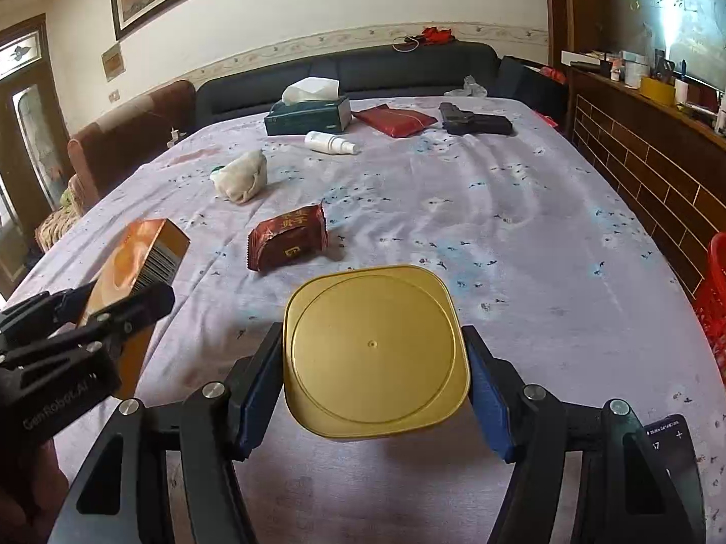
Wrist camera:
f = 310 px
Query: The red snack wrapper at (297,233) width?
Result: Around 3.8 cm.
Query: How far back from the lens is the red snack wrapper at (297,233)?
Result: Around 23.9 cm.
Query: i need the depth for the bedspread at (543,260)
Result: Around 21.8 cm.
